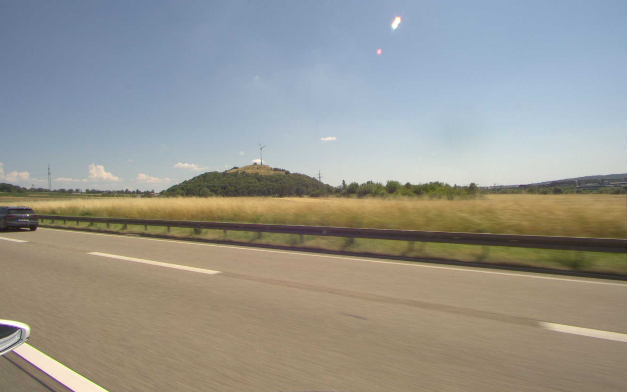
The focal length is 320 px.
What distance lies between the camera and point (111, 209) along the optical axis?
24655mm

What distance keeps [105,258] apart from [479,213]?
12.6m

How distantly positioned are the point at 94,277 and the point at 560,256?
1096 cm

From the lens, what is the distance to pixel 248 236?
43.3 ft

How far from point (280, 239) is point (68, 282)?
7015 millimetres

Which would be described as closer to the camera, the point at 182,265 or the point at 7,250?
the point at 182,265

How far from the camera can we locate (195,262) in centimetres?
871

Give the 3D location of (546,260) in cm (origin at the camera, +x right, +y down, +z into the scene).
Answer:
(574, 138, 790)

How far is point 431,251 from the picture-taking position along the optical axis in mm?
9488

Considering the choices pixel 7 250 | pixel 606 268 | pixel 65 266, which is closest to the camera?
pixel 606 268

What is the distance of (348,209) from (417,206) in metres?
3.75

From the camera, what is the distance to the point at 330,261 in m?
8.92

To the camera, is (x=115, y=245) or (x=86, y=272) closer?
(x=86, y=272)

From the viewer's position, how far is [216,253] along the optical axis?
10.4m

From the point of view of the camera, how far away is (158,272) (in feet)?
24.2

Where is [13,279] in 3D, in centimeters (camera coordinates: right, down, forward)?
(-618, 154, 659)

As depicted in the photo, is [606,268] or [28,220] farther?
[28,220]

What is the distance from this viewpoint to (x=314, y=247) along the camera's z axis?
10846 mm

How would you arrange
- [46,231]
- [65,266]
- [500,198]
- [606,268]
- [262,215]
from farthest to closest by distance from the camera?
[46,231] → [262,215] → [500,198] → [65,266] → [606,268]

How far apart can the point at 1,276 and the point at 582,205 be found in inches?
646

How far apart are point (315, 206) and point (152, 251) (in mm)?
7777

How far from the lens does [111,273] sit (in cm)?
726

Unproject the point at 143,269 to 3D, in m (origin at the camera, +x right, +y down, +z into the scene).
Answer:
(-4.08, 1.56, 7.66)
